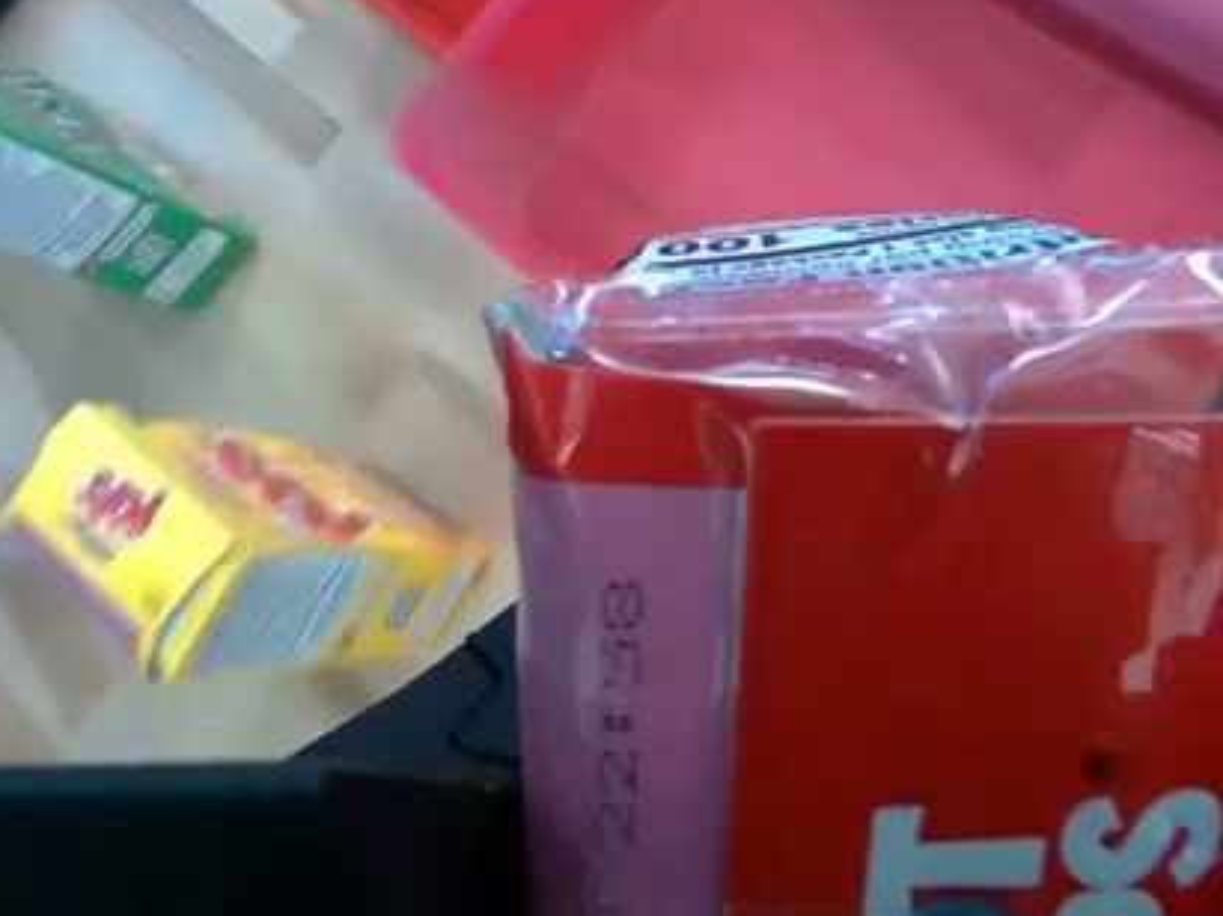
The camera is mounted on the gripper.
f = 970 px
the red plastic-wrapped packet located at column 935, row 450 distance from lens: 4.6 centimeters
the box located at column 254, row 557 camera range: 23.9 centimeters
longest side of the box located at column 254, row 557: 13.2 centimeters
